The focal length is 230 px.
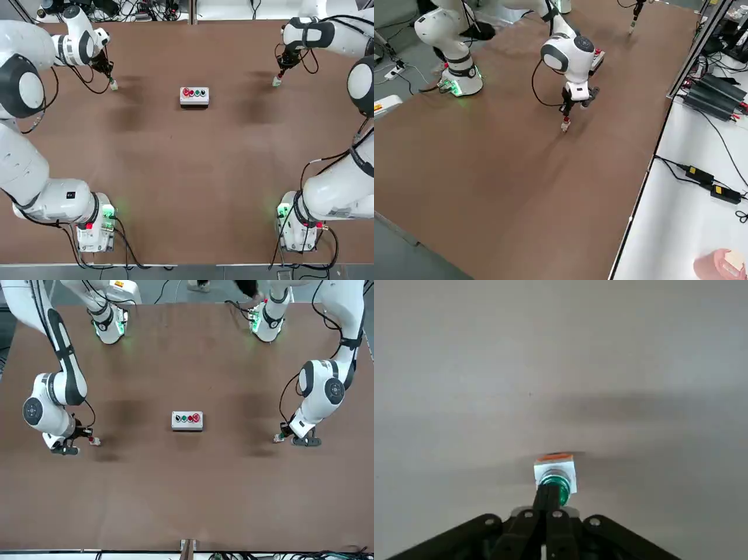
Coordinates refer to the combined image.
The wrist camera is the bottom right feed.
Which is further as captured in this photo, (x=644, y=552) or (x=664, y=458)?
(x=664, y=458)

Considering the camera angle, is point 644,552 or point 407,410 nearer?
point 644,552

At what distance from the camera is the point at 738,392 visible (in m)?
0.23

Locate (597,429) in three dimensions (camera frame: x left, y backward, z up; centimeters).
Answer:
(-3.8, -24.0, -0.6)

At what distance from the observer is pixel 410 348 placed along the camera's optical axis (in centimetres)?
22.9

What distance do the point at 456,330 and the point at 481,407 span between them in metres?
0.08

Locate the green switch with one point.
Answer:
[556,481]

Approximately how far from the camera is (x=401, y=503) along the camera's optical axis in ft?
0.82

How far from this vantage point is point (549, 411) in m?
0.24

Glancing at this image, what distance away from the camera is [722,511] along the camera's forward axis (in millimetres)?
252

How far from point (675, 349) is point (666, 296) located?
5.3cm

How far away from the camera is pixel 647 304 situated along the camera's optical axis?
22.4 centimetres

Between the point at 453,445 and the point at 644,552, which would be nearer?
the point at 644,552

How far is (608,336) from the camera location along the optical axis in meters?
0.23

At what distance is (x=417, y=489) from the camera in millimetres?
249

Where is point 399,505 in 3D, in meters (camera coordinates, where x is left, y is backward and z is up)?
(0.182, -0.251, -0.092)

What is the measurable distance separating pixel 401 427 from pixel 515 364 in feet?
0.46
